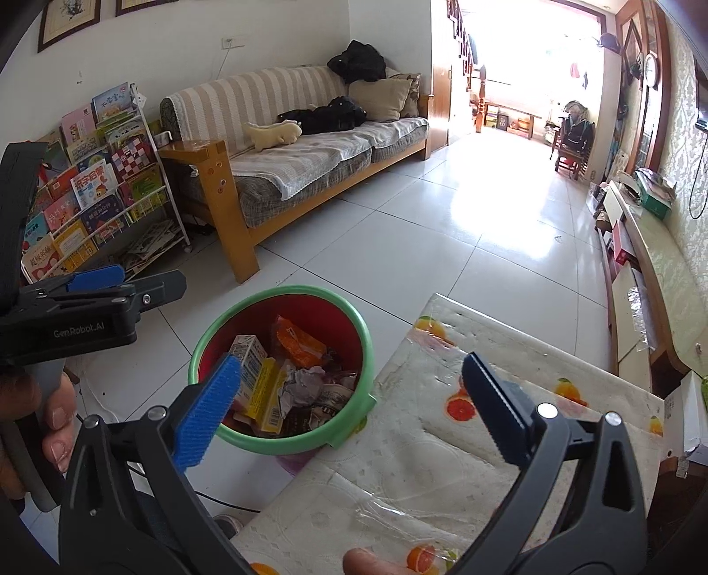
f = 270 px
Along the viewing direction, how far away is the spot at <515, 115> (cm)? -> About 338.8 cm.
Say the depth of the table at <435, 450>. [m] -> About 0.252 m.
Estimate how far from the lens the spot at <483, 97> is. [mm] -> About 2902 mm.
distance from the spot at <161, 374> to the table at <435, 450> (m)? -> About 0.957 m.
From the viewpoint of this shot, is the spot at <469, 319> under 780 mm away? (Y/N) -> Y.
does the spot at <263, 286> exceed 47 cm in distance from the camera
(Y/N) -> Y.
